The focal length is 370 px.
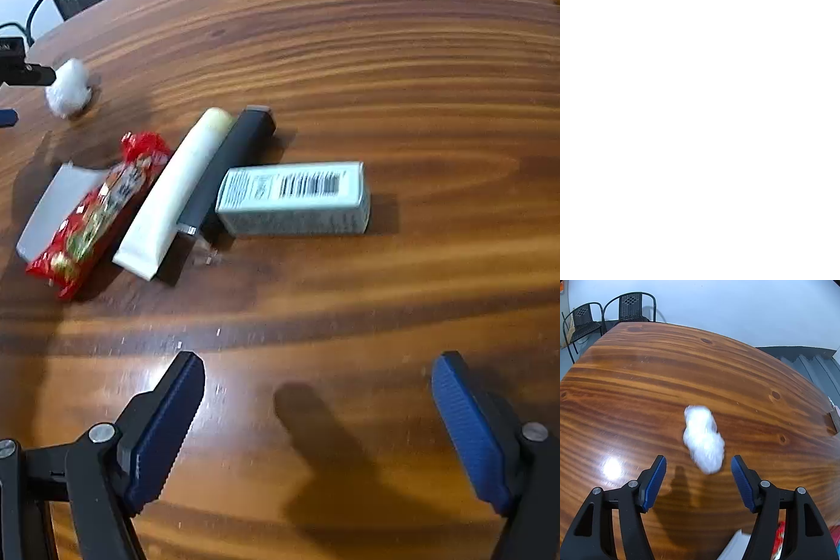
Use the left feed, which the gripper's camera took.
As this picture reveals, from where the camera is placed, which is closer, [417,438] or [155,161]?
[417,438]

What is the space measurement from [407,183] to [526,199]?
0.205 ft

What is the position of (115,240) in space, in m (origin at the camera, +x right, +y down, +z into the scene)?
(-0.098, -0.022, 0.205)

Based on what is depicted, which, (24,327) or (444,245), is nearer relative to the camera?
(444,245)

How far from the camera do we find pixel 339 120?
0.655 feet

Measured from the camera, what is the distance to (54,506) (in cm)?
15.2

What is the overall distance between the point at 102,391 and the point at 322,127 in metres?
0.189

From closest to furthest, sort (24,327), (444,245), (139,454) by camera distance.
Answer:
(139,454), (444,245), (24,327)

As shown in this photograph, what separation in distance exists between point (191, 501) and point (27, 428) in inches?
4.74

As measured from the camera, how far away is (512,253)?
0.144 m

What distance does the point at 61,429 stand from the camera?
0.170m

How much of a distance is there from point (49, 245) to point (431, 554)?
0.805ft

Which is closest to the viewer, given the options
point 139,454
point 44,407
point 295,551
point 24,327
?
point 139,454

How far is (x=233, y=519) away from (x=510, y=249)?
6.67 inches

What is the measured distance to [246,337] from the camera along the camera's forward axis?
163mm

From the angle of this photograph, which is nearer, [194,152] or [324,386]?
[324,386]

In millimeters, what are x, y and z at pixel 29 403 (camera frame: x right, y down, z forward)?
(-156, 77, 182)

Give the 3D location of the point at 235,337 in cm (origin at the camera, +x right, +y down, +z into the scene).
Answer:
(-2.0, 2.6, 16.4)

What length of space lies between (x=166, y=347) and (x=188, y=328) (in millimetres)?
14

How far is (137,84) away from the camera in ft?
0.922

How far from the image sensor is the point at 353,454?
132mm

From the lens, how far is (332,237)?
17.0 centimetres

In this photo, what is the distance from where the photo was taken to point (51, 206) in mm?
215
